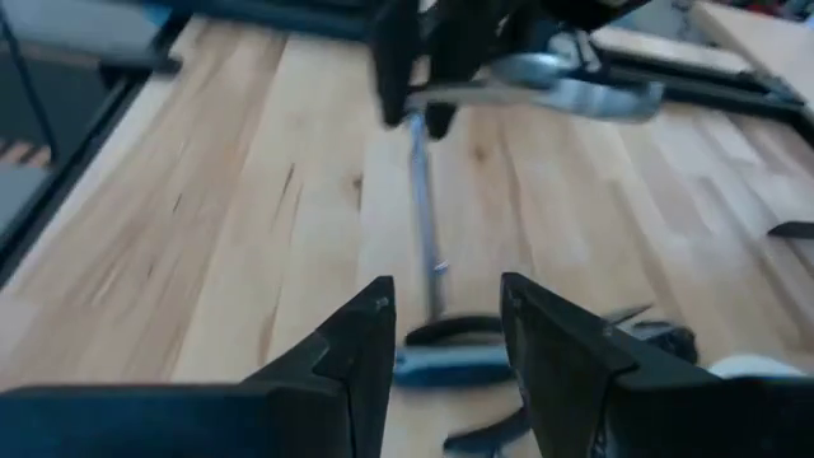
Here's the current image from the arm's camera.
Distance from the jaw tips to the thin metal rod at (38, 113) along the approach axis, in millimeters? ~196 millimeters.
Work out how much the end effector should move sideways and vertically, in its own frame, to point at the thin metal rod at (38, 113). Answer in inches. Left: 10.4 inches, up: 1.2 inches.
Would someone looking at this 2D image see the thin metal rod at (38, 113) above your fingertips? Yes.
